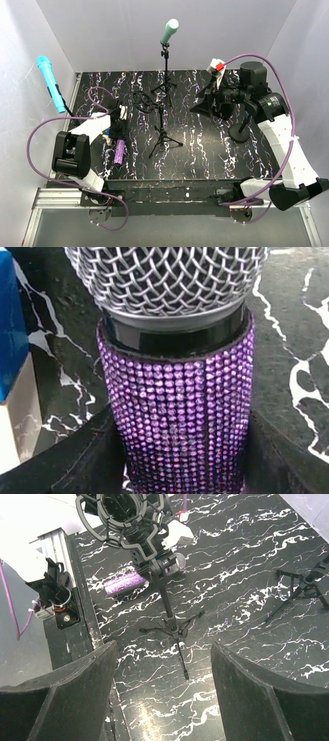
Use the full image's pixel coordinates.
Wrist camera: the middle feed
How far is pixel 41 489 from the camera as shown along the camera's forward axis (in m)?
0.076

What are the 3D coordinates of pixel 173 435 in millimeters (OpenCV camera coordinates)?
(2, 16, 102)

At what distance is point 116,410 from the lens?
0.110 metres

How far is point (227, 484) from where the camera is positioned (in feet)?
0.308

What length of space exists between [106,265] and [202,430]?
47mm

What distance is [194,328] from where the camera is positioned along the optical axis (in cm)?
8.9

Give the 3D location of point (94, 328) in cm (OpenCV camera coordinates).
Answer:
(-2.6, -1.6, 15.5)

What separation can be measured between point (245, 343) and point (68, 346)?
0.275ft

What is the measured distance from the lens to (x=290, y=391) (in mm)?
174

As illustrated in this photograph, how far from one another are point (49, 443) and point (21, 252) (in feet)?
0.290

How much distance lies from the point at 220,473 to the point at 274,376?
72 mm

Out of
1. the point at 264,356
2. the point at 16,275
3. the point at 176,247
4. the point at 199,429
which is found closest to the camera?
the point at 176,247

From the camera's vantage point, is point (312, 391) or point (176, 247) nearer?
point (176, 247)

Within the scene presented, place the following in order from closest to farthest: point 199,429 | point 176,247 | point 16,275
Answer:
point 176,247 < point 199,429 < point 16,275

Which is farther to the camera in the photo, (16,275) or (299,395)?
(299,395)

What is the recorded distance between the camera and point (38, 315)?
0.151m

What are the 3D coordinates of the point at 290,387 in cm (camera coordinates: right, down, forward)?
(5.4, 0.7, 17.3)

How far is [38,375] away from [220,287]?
0.351 feet

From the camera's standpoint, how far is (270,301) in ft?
0.488

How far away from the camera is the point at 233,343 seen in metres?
0.095

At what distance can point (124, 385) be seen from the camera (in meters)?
0.100

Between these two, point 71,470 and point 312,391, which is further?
point 312,391

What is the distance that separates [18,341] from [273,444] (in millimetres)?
93
